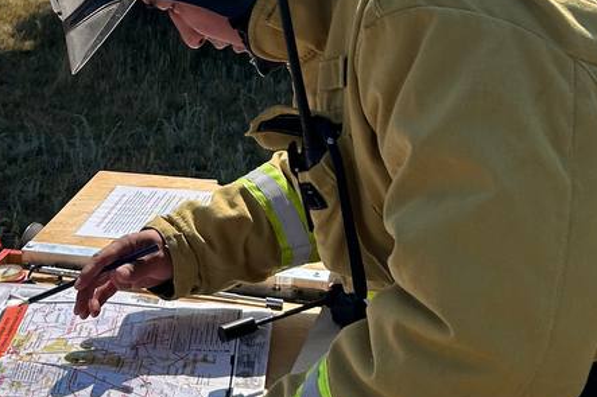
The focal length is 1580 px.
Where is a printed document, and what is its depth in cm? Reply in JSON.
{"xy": [136, 209], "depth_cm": 196.5}
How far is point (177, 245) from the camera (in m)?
1.653
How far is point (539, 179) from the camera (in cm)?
112.8
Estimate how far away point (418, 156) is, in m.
1.151
